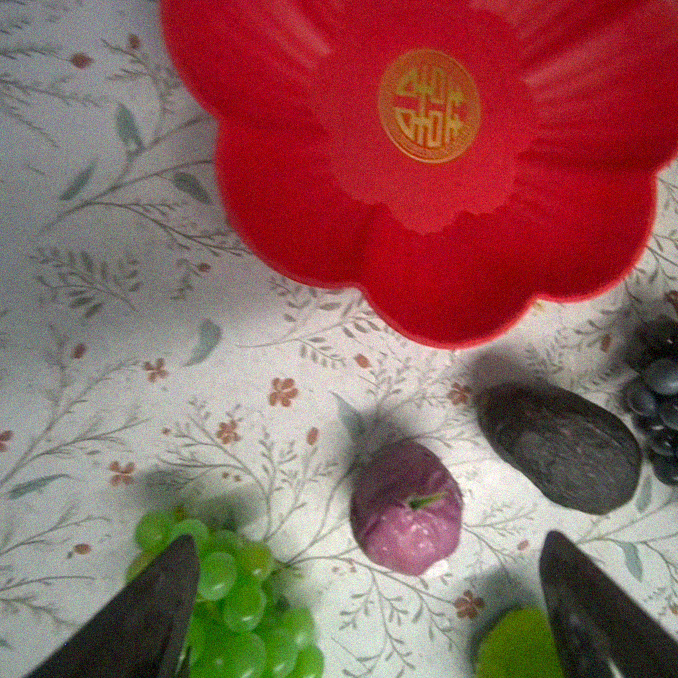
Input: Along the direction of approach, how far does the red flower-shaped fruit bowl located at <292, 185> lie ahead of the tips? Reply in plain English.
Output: Something like 0.14 metres.
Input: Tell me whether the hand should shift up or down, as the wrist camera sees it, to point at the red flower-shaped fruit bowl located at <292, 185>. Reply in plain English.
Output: Move up in the image.
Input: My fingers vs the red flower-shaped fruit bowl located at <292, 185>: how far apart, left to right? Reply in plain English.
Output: Around 0.03 metres to the left.
